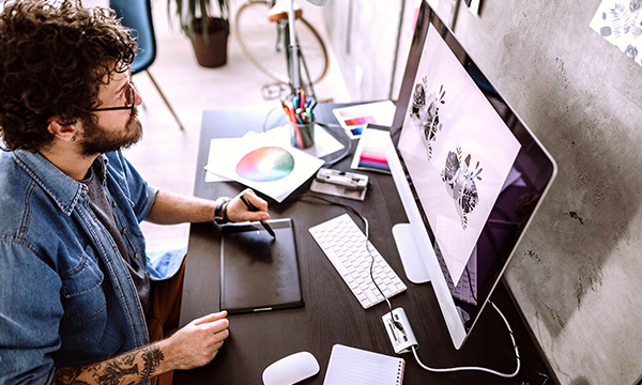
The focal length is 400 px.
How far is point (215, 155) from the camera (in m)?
1.332
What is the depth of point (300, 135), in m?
1.338
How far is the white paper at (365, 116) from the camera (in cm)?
150.2
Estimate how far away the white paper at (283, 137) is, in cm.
138.4
